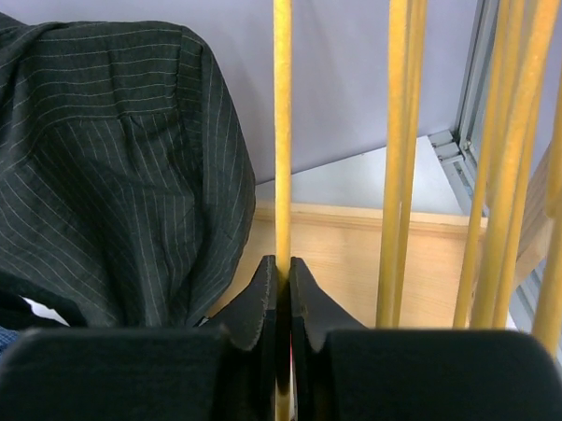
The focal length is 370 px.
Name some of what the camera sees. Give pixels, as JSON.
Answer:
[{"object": "yellow hanger", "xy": [283, 131]}]

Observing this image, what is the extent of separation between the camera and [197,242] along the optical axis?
0.478 m

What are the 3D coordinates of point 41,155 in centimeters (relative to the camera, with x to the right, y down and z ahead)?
(-20.9, -4.8, 32.1)

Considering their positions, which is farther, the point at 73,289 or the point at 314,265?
the point at 314,265

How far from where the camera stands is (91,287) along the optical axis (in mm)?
410

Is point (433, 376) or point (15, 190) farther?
point (15, 190)

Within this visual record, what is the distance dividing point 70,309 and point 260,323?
0.499 metres

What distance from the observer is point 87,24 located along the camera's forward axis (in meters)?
0.291

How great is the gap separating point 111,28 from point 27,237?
20.5cm

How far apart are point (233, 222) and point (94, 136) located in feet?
0.591

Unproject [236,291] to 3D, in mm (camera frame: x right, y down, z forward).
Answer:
(-13, 23, 104)

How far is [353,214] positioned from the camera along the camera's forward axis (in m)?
0.580

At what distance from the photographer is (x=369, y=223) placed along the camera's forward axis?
59.3 centimetres

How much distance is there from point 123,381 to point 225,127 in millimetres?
371

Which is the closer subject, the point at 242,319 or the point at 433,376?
the point at 433,376

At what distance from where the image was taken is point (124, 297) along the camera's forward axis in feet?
1.487

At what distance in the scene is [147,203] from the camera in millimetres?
433

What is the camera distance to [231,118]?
0.383m
